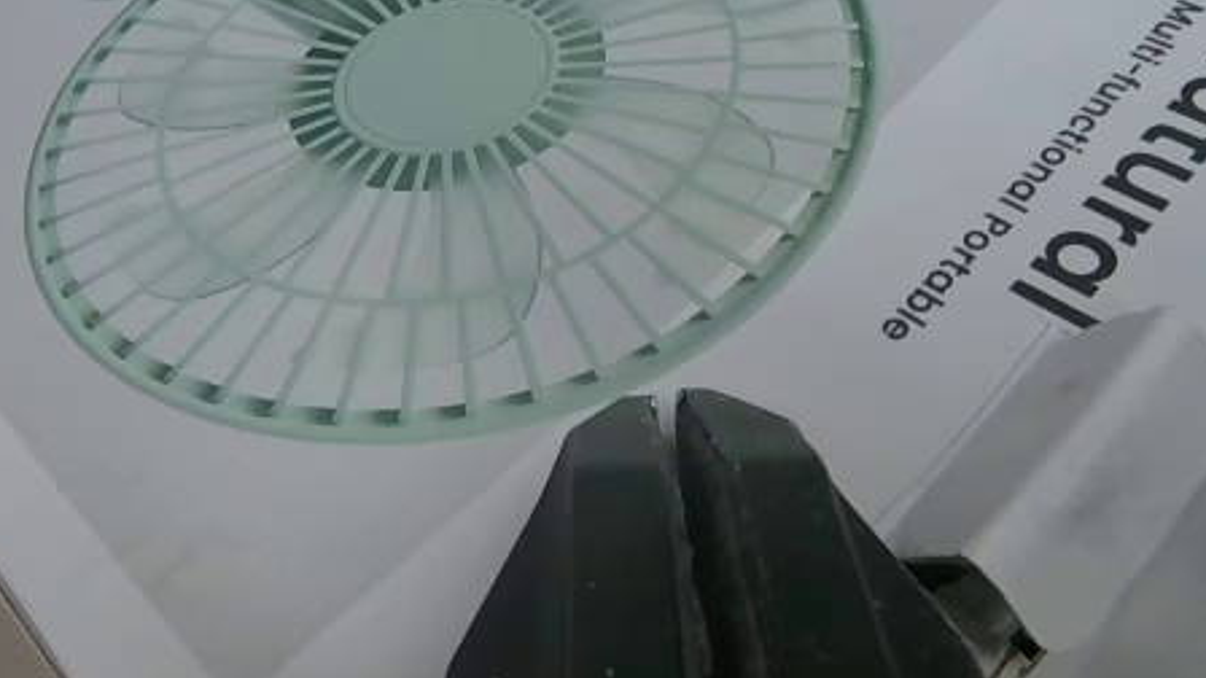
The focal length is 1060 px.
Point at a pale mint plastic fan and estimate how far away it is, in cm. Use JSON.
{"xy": [483, 122], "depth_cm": 13.0}
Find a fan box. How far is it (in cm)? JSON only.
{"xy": [1067, 119], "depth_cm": 11.9}
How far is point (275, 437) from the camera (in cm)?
10.7
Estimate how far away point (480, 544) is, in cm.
9.9
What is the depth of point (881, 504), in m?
0.10
